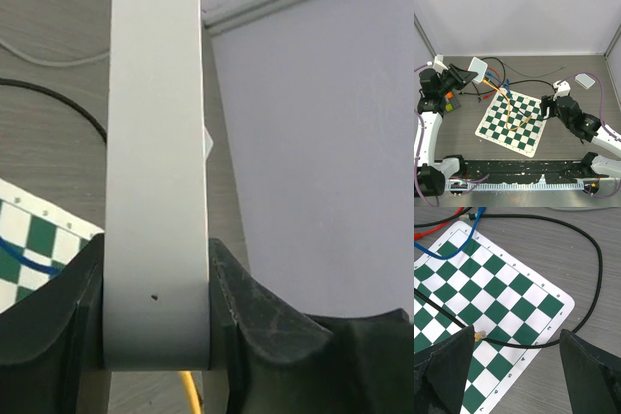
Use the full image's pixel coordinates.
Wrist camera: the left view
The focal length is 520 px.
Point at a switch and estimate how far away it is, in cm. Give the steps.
Pixel: (156, 131)
Edge pixels: (107, 163), (205, 163)
Size in the image = 205 − 107 = 98 px
Physical size ≈ 2.2 cm
Depth = focal length × physical size ÷ size in the image = 520 × 2.2 ÷ 98 = 11.7 cm
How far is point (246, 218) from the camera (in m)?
0.992
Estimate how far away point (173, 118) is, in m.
0.122
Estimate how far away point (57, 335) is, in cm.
7.4
